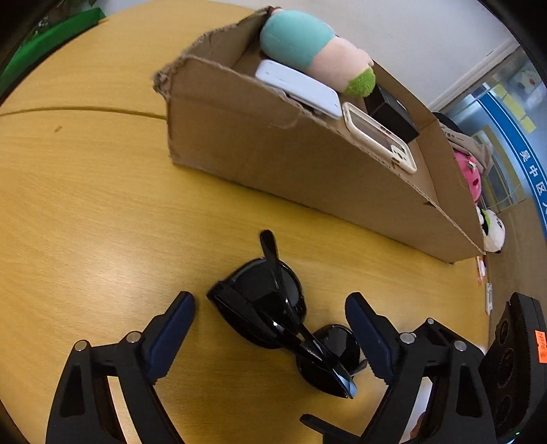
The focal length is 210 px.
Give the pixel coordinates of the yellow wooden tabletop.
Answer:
(85,204)

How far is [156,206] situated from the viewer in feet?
0.412

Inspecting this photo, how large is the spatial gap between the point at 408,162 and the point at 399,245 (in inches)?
6.66

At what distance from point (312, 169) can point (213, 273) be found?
88 mm

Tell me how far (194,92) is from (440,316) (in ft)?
1.249

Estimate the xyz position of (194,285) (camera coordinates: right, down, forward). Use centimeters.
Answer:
(-4.7, 3.1, 12.1)

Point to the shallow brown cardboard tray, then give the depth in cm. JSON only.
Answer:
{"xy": [291, 157], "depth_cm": 10.8}

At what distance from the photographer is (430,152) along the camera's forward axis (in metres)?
0.347

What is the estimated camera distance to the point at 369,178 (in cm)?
11.0

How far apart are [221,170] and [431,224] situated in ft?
0.597

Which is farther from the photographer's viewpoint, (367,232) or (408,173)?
(408,173)

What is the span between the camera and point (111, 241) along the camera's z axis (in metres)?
0.106

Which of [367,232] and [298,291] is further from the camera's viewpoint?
[367,232]

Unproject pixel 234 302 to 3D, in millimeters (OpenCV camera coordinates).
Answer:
(-21, 39, 114)

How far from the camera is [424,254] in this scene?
0.777 feet

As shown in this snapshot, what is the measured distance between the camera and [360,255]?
18.2 cm

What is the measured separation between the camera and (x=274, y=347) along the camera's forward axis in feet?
0.398

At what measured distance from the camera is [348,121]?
23.2 cm

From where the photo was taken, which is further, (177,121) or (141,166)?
(141,166)
